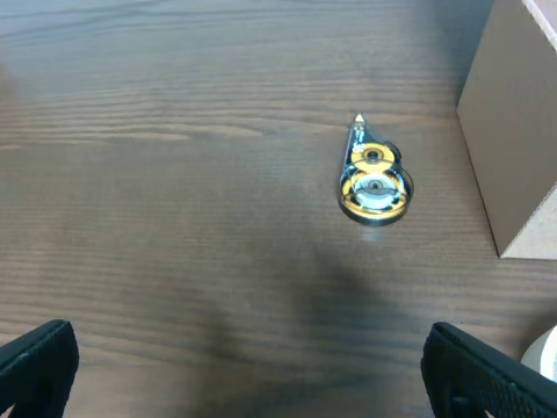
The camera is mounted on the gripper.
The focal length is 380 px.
### For the black correction-tape dispenser, what's the left/right correction for the gripper? (in centimetres) Write numbers in words.
Eight centimetres right

### What's the forward offset of the black correction-tape dispenser from the fingertips along the tool axis? (in centimetres) Write numbers in words.
Sixteen centimetres

